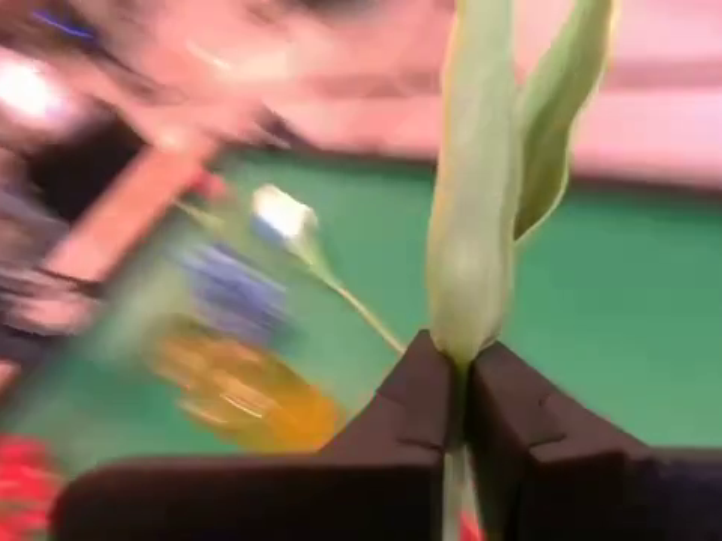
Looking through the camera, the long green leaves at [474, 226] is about 3.5 inches away.
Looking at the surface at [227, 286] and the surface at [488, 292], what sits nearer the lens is the surface at [488, 292].
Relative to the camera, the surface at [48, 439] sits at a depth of 22.6 inches.
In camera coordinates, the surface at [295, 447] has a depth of 12.7 inches.
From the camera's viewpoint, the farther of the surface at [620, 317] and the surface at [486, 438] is the surface at [620, 317].
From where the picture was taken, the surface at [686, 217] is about 13.5 inches away.
